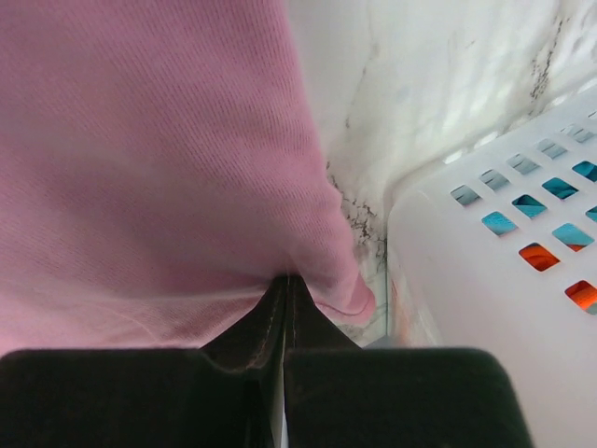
1. Camera distance of pixel (215, 238) in centimetres?
10.5
2. Work out which of pixel (176, 313) and pixel (478, 60) is closer to the camera.
pixel (478, 60)
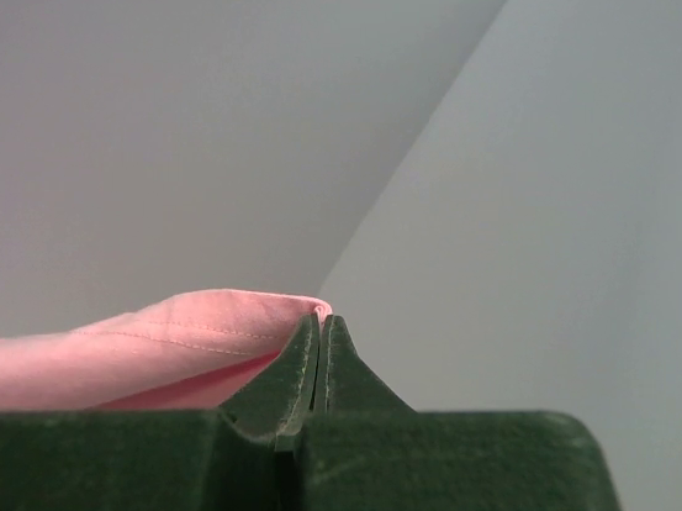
3. Camera distance of pixel (447, 278) in centimetres?
51.0
4. Work out which of pixel (387, 306) and pixel (625, 296) is closer to the camera.
pixel (625, 296)
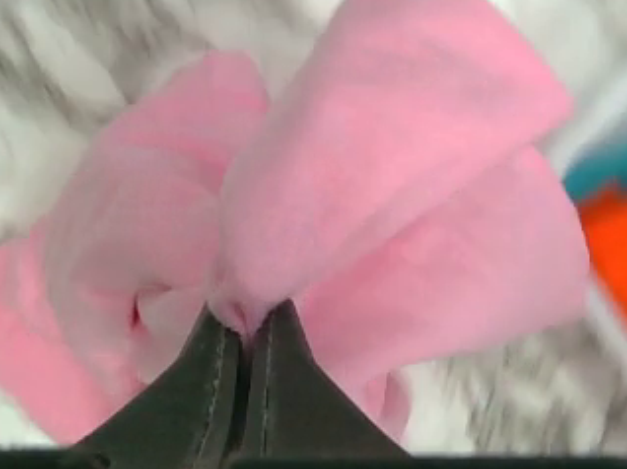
5. Camera distance of pixel (20, 125) in centimetres?
40.9
6. Work out which of pixel (624, 52) and pixel (614, 85) is closer to the camera.
pixel (614, 85)
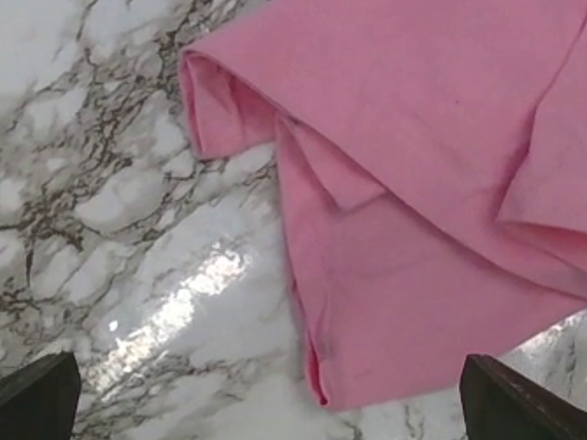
7. Camera distance of pixel (349, 274) in centimetres?
29.6
